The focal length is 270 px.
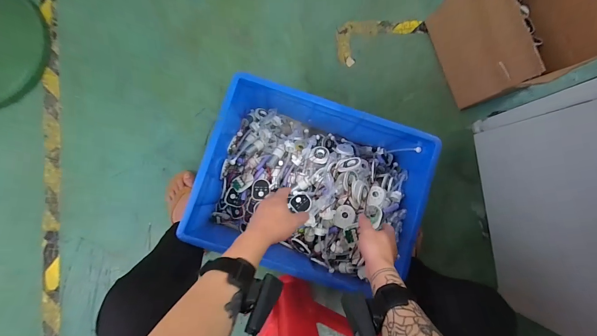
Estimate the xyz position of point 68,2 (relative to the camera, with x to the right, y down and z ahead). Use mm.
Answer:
(-778, -559, 902)

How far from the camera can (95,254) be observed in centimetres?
81.8

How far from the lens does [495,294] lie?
0.396 meters

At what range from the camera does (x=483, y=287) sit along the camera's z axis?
0.415 metres

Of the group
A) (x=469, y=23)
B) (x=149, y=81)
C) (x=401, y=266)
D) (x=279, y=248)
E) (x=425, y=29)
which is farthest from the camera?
(x=425, y=29)

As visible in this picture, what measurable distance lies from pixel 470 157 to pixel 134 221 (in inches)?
45.29

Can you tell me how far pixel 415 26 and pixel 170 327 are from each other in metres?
1.133

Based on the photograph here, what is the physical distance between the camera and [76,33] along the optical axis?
34.87 inches

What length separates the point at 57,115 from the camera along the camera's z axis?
855mm

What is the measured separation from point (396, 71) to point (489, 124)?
14.09 inches

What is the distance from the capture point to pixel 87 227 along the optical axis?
2.689 ft

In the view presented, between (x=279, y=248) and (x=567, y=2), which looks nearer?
(x=279, y=248)

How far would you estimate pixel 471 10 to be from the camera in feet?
2.511

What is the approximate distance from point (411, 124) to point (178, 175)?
2.628 ft

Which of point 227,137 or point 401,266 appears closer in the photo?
point 401,266

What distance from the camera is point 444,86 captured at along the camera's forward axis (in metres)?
0.955

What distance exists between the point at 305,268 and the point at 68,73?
0.979 meters

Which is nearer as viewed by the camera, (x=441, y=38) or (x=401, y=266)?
(x=401, y=266)

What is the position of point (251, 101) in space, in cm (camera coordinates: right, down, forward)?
(-13.9, -19.7, 79.5)

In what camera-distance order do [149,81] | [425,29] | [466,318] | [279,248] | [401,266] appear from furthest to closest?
[425,29]
[149,81]
[279,248]
[401,266]
[466,318]

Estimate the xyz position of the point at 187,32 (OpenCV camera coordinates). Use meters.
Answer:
(-0.388, -0.474, 0.930)

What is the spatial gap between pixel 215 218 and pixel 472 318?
644 mm

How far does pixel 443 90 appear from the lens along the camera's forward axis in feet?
3.138
